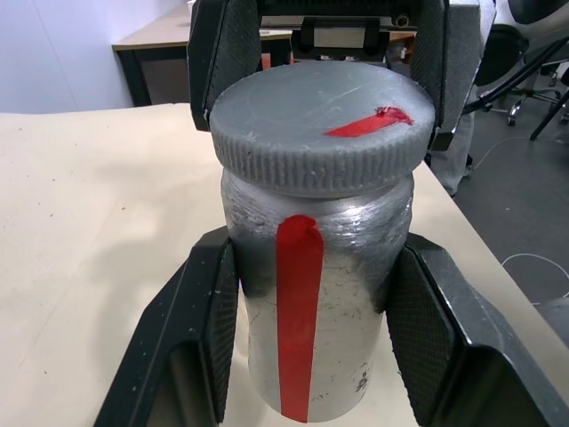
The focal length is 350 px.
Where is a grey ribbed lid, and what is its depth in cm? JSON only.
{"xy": [271, 120], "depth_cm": 6.6}
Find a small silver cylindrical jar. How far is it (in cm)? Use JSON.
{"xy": [321, 142], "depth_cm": 5.9}
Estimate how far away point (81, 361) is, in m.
0.25
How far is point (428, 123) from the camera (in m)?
0.06
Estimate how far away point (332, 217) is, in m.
0.07
